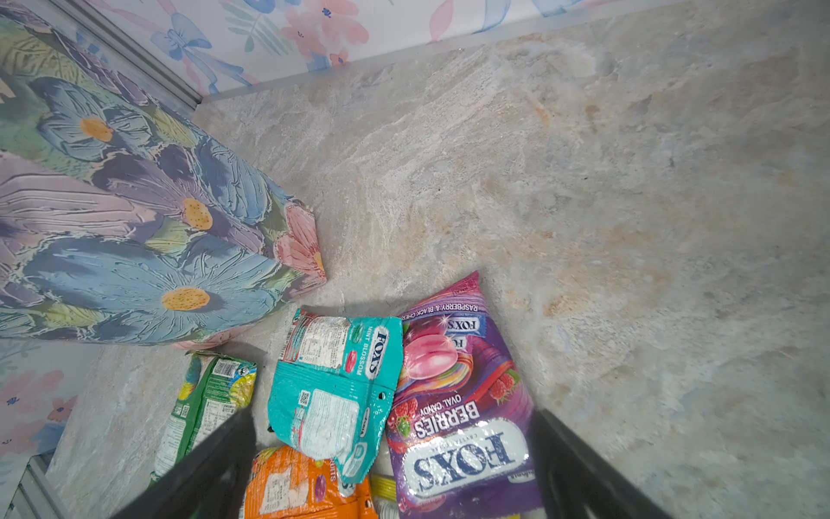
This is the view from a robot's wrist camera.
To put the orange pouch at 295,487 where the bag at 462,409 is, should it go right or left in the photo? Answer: right
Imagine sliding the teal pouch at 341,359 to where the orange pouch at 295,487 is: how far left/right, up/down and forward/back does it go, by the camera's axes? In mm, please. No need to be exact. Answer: left: 41 millimeters, down: 109 millimeters, back: 3 millimeters
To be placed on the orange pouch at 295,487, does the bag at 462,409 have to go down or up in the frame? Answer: down
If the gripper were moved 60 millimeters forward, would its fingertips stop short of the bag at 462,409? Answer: yes
